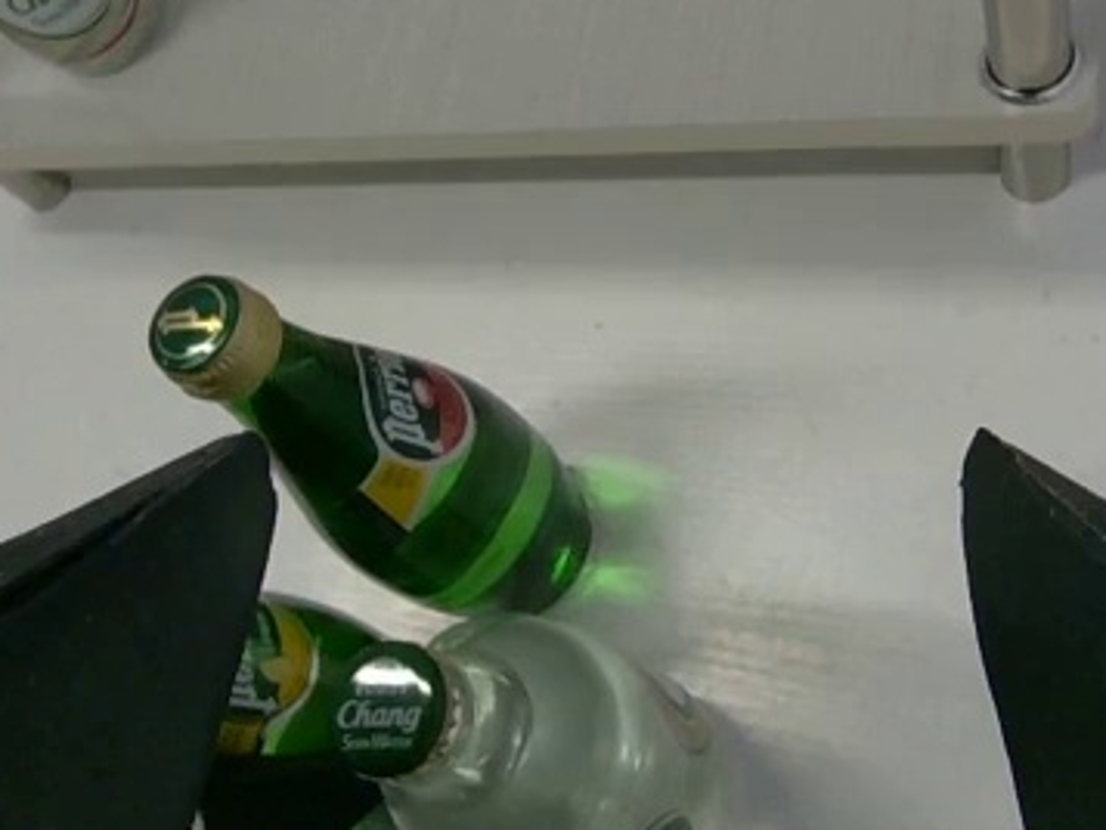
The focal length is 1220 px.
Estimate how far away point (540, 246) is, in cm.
48.7
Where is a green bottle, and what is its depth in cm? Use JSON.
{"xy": [438, 493], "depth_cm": 33.8}
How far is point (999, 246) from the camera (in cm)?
42.8
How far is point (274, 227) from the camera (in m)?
0.535
